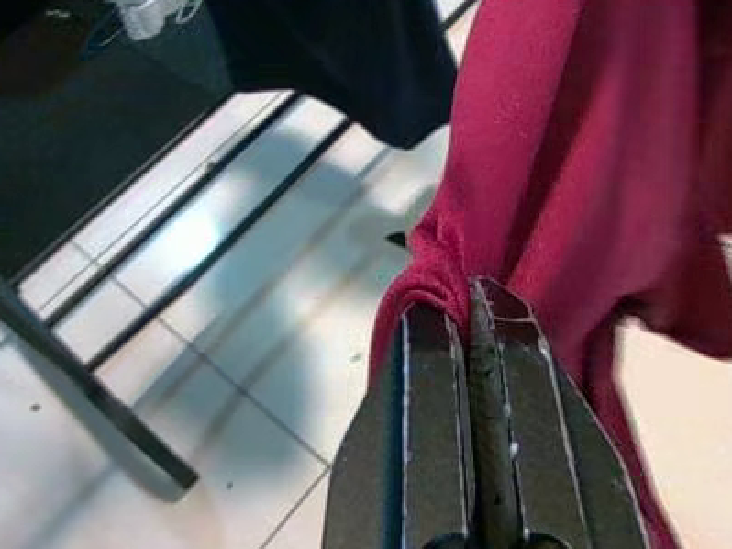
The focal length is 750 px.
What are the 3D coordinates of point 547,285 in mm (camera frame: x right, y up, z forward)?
(30, -2, 120)

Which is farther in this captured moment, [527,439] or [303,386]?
[303,386]

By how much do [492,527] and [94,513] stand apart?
101.4 centimetres

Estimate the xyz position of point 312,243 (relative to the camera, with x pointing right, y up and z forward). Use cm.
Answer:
(-8.1, 5.0, 114.3)

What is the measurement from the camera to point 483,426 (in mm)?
79

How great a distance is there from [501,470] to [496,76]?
63 mm

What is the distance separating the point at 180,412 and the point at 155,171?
49.2cm

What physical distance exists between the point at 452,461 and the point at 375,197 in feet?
3.624

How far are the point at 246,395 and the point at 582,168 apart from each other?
3.082 ft

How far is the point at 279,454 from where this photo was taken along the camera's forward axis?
0.964 metres

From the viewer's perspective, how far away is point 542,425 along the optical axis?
0.247ft

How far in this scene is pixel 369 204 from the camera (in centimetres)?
115.9

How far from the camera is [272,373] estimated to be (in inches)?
40.61

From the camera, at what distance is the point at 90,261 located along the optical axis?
1.236 meters

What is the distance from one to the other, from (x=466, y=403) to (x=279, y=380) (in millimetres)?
960

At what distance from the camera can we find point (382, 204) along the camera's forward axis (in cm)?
115.3

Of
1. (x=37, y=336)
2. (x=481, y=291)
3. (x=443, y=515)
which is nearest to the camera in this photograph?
(x=443, y=515)

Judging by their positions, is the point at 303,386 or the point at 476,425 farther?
the point at 303,386

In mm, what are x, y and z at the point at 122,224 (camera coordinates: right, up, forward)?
(-411, 86, 1268)

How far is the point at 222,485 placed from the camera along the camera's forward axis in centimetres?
96.0

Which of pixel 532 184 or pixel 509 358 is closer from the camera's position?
pixel 509 358

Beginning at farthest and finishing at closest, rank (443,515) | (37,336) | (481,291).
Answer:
(37,336) > (481,291) > (443,515)

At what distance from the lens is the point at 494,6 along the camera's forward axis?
0.375 ft
